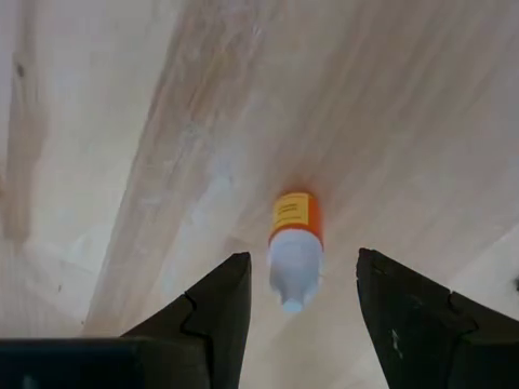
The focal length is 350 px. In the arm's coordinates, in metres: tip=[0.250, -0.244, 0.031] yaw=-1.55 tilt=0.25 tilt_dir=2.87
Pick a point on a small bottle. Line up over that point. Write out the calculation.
Small bottle: pixel (295, 242)
Where the gripper would land: (301, 254)
Error right in the picture ≈ -0.002 m
Error up in the picture ≈ 0.001 m
Picture right, in the arm's axes = (cos(yaw), sin(yaw)) = (cos(-1.55), sin(-1.55)) = (0.021, -1.000)
Picture up, in the arm's axes = (-sin(yaw), cos(yaw)) = (1.000, 0.021)
Move = error right × picture right + error up × picture up = -0.002 × (0.021, -1.000) + 0.001 × (1.000, 0.021) = (0.001, 0.002) m
Target = tip + move = (0.250, -0.244) + (0.001, 0.002) = (0.251, -0.242) m
Length of the move = √(0.001² + 0.002²) = 0.002 m
Lined up before moving (within 0.02 m)? 0.002 < 0.02, so yes
